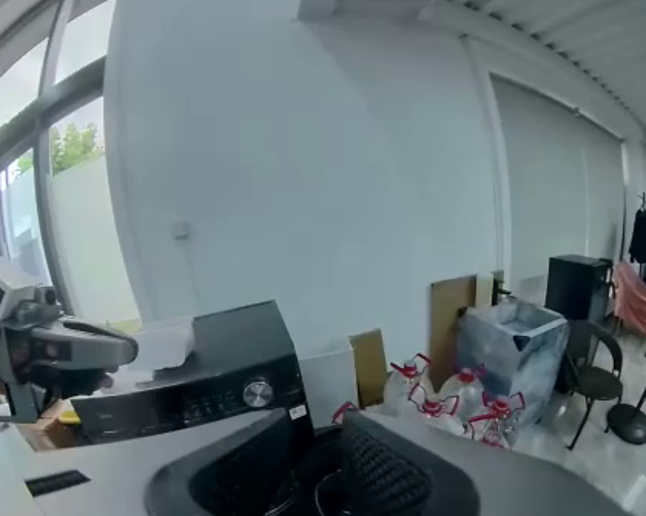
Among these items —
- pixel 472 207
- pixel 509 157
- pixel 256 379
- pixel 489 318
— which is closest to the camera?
pixel 256 379

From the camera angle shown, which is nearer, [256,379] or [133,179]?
[256,379]

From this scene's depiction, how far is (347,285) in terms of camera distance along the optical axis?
1286mm

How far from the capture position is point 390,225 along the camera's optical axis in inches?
51.00

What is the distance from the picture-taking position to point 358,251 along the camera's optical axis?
4.189ft

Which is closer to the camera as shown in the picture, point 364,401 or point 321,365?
point 321,365

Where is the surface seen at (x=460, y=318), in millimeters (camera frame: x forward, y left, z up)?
(1416, -937, -387)

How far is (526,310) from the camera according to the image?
1278mm

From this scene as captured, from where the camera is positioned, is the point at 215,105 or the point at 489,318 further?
the point at 489,318

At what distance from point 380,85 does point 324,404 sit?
1.831m

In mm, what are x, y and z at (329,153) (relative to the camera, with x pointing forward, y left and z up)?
(1197, -34, 555)

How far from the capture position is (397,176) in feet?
4.179

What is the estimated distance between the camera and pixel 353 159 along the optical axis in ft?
4.012

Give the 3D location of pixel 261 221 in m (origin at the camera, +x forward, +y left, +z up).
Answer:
(1.177, 0.315, 0.194)

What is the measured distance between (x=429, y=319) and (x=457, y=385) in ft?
1.545

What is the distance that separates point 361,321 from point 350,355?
25.6 centimetres

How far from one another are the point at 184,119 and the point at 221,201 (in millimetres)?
504

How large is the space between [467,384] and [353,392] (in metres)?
0.621

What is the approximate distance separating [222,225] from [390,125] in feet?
3.524

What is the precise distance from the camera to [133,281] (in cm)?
108.2

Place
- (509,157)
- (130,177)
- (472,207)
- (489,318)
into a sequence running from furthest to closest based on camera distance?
(509,157), (472,207), (489,318), (130,177)

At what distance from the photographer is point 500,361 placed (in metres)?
1.021

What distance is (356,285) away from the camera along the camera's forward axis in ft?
4.248
